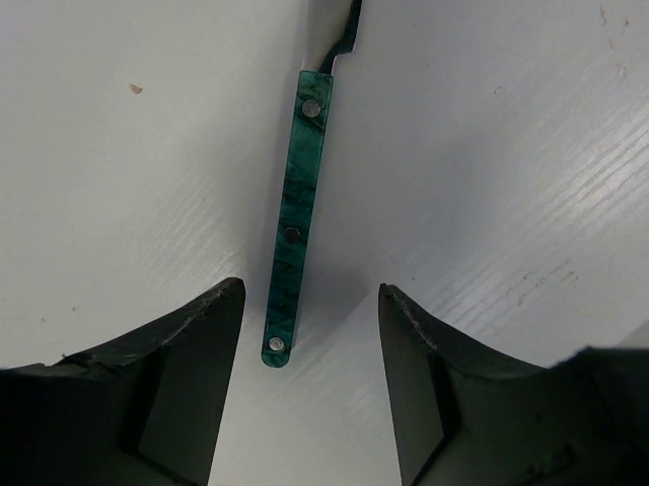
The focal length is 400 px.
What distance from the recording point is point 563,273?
15.9 centimetres

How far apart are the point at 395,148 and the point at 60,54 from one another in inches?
4.97

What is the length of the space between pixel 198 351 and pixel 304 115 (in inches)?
3.36

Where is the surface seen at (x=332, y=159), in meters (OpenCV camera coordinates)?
(0.003, -0.033, 0.149)

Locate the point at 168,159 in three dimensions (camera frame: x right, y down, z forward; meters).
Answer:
(-0.059, -0.033, 0.151)

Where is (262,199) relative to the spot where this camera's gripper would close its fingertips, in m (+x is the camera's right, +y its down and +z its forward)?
(-0.018, -0.035, 0.004)

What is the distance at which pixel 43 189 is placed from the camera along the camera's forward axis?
15.5 centimetres

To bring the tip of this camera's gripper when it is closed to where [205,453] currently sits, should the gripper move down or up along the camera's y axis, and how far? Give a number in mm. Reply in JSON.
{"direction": "down", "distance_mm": 40}

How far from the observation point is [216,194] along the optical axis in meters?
0.15

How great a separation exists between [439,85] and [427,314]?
84 mm

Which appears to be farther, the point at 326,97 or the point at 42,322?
the point at 42,322

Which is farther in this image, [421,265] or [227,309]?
[421,265]

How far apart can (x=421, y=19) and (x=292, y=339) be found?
0.13m

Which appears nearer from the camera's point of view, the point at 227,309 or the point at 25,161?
the point at 227,309

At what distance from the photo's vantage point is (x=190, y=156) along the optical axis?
15.0cm

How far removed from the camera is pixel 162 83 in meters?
0.14

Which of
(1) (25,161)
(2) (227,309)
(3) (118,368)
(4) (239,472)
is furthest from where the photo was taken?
(4) (239,472)

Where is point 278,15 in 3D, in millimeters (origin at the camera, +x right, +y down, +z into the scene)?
(-16, -80, 136)

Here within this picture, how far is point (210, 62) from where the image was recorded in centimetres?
14.1

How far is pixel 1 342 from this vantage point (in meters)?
0.17

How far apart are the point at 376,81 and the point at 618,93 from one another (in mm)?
86

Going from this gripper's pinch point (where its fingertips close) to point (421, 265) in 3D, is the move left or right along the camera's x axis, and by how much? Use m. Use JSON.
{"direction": "right", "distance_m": 0.045}

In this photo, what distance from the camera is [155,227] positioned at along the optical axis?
15.8 cm

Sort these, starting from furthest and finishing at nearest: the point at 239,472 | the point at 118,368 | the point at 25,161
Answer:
the point at 239,472 > the point at 25,161 > the point at 118,368

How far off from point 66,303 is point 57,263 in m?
0.02

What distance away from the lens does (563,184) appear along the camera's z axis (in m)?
0.15

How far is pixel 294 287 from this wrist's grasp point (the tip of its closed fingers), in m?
0.009
